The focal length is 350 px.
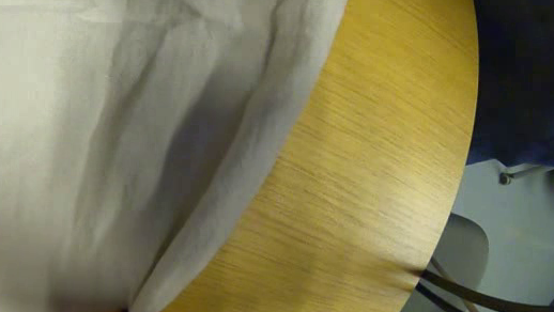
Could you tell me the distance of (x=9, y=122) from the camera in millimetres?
98

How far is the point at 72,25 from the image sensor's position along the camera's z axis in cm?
10.4

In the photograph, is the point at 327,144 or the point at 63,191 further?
the point at 327,144

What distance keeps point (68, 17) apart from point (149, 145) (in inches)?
2.60

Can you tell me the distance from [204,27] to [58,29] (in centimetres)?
5.6

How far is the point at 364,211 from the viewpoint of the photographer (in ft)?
0.484

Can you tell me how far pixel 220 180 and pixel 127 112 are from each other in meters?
0.044

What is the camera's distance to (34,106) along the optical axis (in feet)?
0.332

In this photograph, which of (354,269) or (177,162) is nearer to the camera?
(177,162)

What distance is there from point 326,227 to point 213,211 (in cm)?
5.0

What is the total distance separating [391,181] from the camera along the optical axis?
151 millimetres

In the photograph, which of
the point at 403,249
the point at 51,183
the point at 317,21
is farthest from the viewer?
the point at 403,249

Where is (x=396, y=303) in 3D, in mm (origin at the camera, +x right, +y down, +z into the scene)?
(73, 85, 165)

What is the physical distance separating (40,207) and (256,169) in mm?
84

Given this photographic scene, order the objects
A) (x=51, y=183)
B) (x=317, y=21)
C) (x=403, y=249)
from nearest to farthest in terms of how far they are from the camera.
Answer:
1. (x=51, y=183)
2. (x=317, y=21)
3. (x=403, y=249)

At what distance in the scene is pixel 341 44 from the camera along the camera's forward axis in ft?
0.446

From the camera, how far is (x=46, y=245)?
0.345 ft

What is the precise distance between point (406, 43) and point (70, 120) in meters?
0.151

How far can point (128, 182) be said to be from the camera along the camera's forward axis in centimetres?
11.5

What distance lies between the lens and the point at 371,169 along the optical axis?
0.479ft

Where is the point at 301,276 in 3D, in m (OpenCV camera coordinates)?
(0.014, 0.057, 0.141)

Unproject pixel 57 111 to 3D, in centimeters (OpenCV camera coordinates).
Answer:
(-7.8, -2.0, 10.4)
